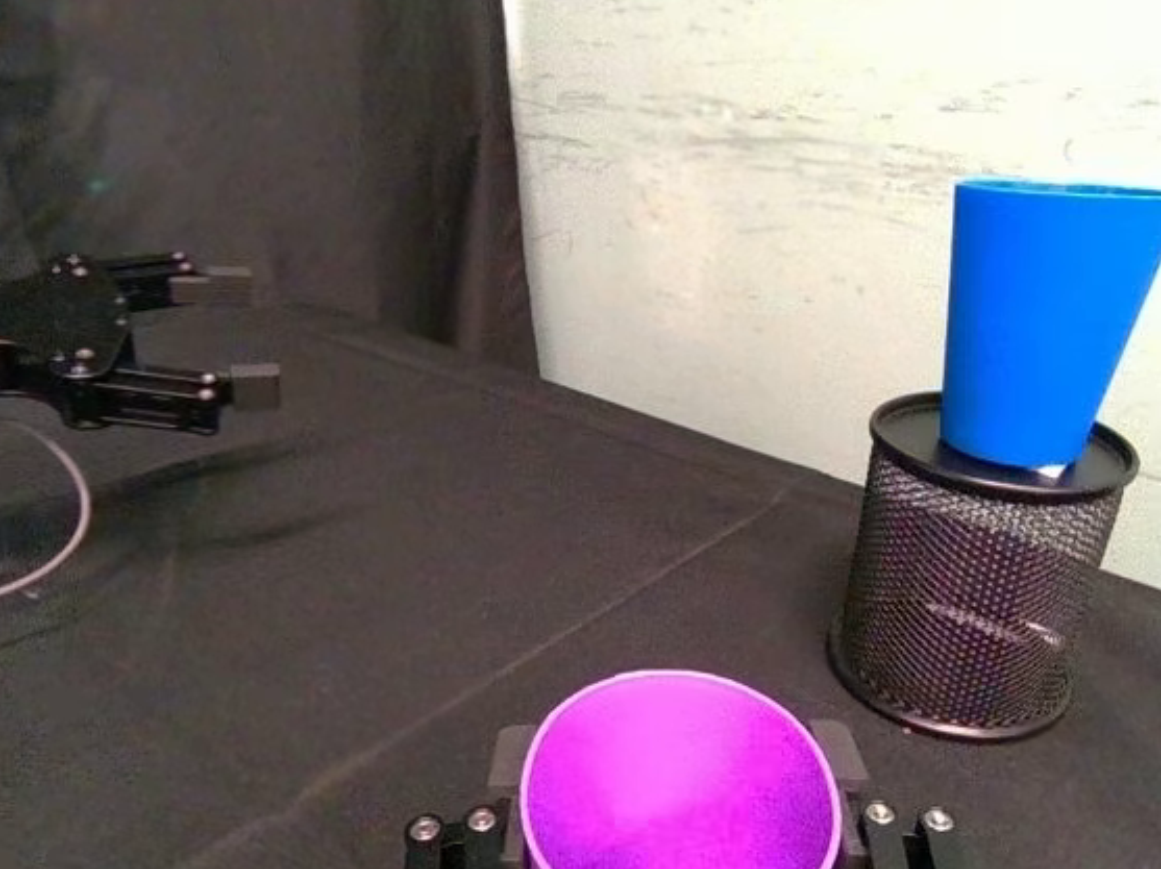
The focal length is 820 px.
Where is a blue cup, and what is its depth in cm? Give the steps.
Position in the image: (1057, 261)
Edge pixels: (1053, 463), (1071, 184)
Apparent size = √((1071 − 1053)² + (463 − 184)²) = 280 px
True size ≈ 8.4 cm
Depth = focal length × true size ÷ apparent size = 820 × 8.4 ÷ 280 = 24.6 cm
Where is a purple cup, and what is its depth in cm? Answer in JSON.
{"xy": [682, 803], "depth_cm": 16.8}
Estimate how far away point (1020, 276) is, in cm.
23.2
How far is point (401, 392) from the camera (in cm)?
59.5
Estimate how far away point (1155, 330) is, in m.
0.569
